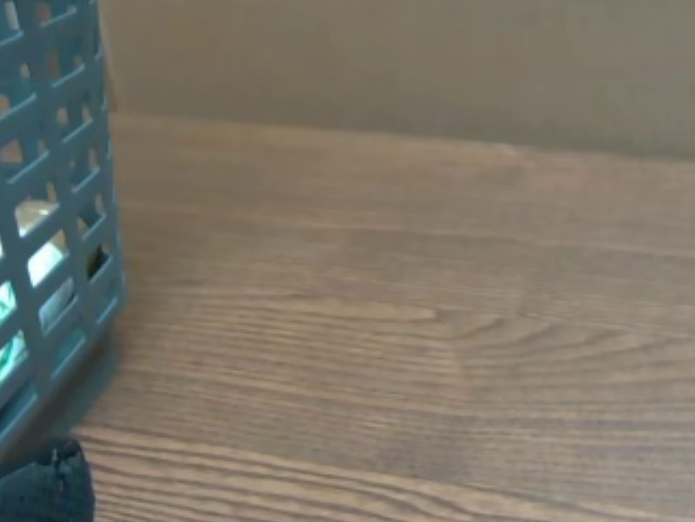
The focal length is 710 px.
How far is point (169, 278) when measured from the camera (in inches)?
18.00

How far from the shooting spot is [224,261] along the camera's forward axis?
1.543ft

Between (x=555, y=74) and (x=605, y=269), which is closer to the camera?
(x=605, y=269)

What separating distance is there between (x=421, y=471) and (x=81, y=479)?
9.02 inches

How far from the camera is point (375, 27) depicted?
61.1 centimetres

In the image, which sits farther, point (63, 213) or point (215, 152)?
point (215, 152)

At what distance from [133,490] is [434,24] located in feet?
1.433

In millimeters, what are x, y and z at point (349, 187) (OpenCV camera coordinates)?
(4, -57, 549)

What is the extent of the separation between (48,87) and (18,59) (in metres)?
0.021

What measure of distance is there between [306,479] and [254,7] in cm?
46.4

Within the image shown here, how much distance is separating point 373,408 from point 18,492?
10.52 inches

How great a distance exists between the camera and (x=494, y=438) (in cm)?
32.3

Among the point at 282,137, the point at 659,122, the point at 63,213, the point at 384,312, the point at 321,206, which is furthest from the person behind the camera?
the point at 282,137

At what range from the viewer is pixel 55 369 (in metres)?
0.317

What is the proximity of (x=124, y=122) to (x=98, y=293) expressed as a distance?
387mm

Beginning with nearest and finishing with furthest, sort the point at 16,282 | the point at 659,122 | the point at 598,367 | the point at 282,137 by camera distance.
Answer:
the point at 16,282
the point at 598,367
the point at 659,122
the point at 282,137

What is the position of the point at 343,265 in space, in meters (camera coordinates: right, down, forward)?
(-0.001, 0.002, 0.456)

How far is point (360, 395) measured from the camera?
35.4cm

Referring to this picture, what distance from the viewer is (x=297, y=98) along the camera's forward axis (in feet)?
2.215

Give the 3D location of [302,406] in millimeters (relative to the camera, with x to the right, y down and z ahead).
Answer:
(-20, 70, 352)

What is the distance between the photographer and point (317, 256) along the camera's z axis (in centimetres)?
46.8

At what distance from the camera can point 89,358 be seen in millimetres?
383

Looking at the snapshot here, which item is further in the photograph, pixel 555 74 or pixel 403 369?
pixel 555 74
